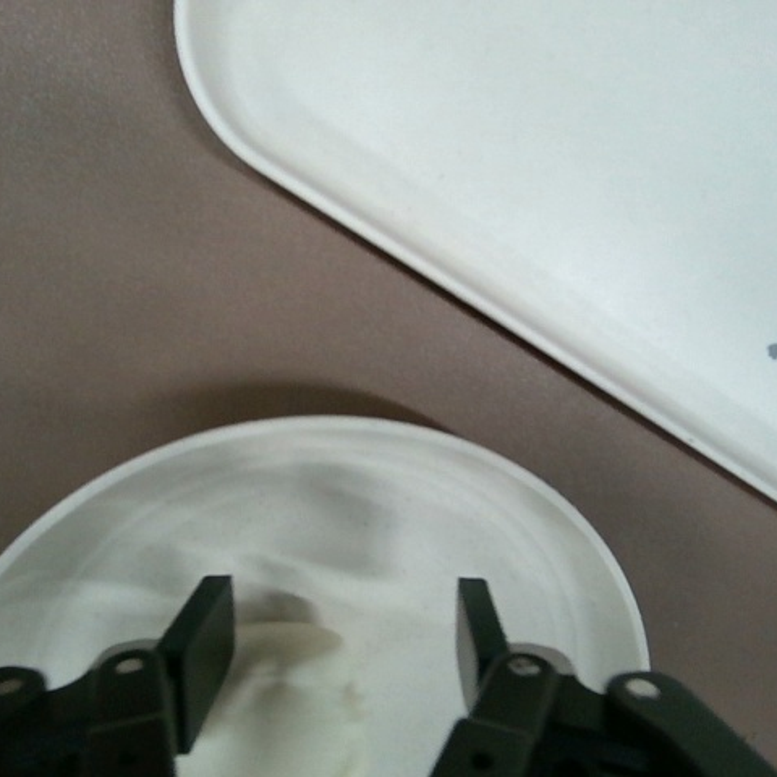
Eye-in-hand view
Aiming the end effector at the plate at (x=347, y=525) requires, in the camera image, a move up.
